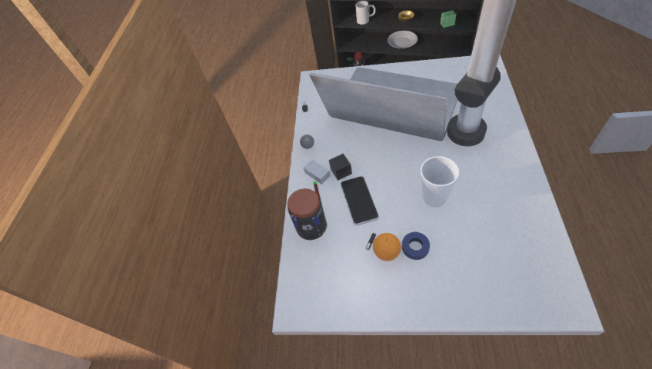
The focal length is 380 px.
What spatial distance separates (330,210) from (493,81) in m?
0.511

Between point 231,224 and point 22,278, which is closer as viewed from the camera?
point 22,278

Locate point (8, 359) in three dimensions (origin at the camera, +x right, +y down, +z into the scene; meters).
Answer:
(-1.061, 0.584, 1.253)

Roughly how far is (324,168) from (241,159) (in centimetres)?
79.2

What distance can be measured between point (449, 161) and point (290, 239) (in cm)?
43.6

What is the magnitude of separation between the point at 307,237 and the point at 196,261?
516mm

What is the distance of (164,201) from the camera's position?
1.078 m

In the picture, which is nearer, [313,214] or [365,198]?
[313,214]

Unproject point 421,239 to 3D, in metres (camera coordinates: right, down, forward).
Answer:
(0.226, 0.130, 0.887)

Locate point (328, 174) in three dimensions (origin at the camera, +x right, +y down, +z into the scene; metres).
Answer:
(0.007, -0.029, 1.040)

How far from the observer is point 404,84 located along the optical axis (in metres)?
1.212

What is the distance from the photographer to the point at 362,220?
950 mm

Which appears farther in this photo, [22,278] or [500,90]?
[500,90]

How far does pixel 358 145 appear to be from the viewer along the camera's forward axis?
1.105 metres

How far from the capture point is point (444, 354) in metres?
1.444

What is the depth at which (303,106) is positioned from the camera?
1.217 m

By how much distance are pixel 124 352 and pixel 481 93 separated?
1.714m

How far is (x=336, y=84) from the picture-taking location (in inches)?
38.59

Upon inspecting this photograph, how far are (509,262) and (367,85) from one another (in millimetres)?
528

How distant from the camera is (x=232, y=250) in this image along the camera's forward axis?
5.128ft

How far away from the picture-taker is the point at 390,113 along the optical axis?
102.2 cm

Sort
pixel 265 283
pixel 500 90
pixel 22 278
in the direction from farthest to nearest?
pixel 265 283 > pixel 500 90 > pixel 22 278

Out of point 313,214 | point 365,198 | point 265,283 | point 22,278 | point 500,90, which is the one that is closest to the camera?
point 22,278
